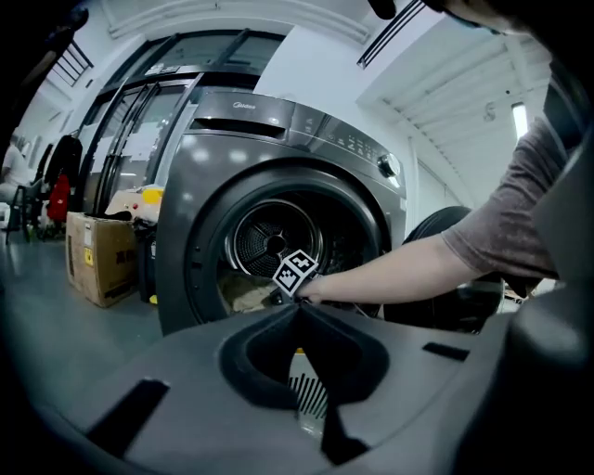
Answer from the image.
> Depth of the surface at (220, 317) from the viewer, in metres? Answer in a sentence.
The surface at (220, 317) has a depth from the camera of 0.232 m.
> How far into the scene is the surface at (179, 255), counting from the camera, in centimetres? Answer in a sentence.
Measured from the camera, the surface at (179, 255) is 19.8 cm away.
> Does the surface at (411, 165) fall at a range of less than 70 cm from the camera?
Nope
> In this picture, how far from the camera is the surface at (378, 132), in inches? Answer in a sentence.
Seen from the camera, the surface at (378, 132) lies at a depth of 55.6 in.
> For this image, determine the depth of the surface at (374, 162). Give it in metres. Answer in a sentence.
Relative to the camera, the surface at (374, 162) sits at a depth of 0.299 m.
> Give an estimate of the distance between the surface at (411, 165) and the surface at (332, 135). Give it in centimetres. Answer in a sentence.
From the surface at (411, 165) to the surface at (332, 135) it is 233.0 cm.
